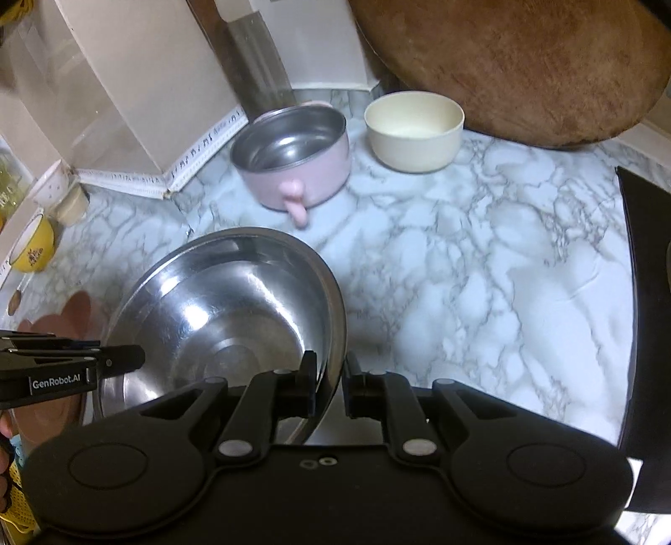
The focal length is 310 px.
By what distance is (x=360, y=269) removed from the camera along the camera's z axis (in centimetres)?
25.4

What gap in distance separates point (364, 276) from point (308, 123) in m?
0.20

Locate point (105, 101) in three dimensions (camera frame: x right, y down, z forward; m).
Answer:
(-0.238, -0.191, 0.217)

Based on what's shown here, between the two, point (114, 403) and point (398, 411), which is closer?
point (398, 411)

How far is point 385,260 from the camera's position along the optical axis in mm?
255

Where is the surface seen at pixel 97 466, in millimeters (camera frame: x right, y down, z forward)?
(-45, 35, 38)

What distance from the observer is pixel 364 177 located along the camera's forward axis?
12.66 inches

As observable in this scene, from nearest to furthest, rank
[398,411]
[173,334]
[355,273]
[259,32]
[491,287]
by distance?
[398,411] < [173,334] < [491,287] < [355,273] < [259,32]

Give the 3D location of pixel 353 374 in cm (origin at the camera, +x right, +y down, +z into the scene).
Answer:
(0.8, 3.1, 10.2)

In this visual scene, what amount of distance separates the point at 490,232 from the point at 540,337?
10.6cm

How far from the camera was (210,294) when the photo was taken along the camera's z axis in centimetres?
19.1

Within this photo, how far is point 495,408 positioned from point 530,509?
3.8 cm

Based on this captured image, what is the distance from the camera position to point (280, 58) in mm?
340

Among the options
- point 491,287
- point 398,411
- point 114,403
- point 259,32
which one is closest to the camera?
point 398,411

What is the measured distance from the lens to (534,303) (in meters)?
0.20

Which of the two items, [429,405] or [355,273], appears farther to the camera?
[355,273]

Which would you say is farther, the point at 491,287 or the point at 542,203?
the point at 542,203

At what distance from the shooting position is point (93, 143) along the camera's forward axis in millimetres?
320

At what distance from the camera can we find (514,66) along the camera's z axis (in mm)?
229

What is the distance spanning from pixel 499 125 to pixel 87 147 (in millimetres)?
605

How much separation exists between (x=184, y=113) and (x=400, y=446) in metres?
0.38

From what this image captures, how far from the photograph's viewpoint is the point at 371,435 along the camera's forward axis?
0.611 feet

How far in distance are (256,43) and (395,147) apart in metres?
0.24
